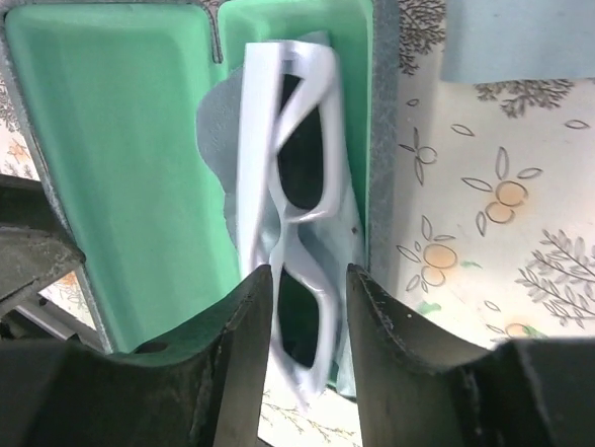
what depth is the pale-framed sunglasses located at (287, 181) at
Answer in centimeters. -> 13.3cm
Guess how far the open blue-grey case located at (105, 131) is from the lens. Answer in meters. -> 0.148m
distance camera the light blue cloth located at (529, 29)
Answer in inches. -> 4.4in
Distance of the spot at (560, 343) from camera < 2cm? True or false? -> False
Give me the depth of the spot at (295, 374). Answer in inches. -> 6.5in
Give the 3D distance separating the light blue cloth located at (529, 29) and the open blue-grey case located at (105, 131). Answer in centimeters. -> 14.5cm
